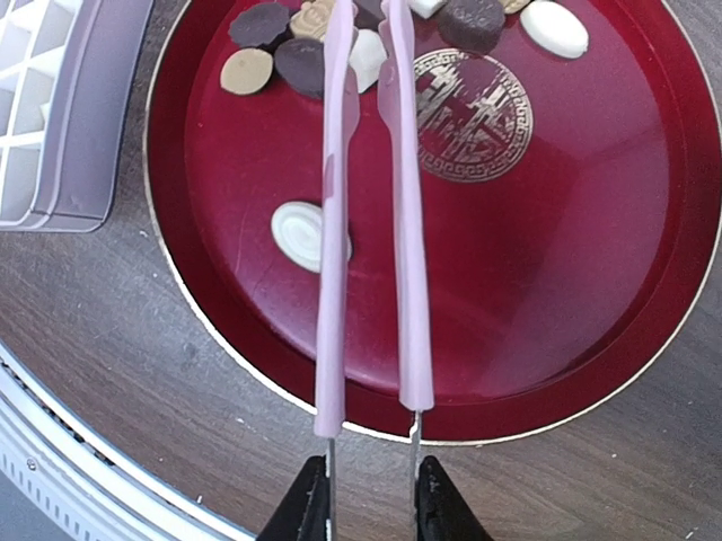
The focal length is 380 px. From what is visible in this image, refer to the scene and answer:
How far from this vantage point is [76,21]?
122mm

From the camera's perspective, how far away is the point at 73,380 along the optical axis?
0.19m

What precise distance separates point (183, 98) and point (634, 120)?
0.24m

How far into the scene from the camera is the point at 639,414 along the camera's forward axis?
0.17m

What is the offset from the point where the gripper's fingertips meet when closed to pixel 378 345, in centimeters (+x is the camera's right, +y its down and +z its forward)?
(0.4, -1.9, 8.3)

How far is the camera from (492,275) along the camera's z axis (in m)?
0.17

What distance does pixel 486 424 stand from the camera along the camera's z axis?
0.520 ft

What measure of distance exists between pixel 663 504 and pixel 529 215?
23.0 cm

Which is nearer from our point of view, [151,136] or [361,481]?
[151,136]

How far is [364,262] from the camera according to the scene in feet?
0.57

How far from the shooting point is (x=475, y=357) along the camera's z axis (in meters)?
0.17

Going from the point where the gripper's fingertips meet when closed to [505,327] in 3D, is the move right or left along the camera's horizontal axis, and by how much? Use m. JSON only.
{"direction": "right", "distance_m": 0.064}

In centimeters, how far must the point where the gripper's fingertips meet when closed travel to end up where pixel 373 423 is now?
6.5

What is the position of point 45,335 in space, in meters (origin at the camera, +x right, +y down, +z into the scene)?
(-0.212, 0.044, 0.188)

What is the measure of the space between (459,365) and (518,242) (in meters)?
0.06

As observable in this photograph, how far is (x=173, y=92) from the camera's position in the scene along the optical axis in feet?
0.53

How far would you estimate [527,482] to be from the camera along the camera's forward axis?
0.582ft

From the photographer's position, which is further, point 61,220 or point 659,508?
point 659,508

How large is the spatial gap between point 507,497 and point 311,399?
0.13 metres

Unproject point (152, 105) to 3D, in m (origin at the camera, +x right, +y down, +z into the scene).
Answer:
(-0.102, -0.078, 0.152)

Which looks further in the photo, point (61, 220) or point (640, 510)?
point (640, 510)

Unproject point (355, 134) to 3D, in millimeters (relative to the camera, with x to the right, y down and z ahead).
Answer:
(-5, -62, 171)

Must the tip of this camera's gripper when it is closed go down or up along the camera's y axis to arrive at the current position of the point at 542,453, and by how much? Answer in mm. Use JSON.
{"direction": "down", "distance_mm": 47}

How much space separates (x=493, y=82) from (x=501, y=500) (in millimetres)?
223

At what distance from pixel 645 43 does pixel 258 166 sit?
23.4 cm
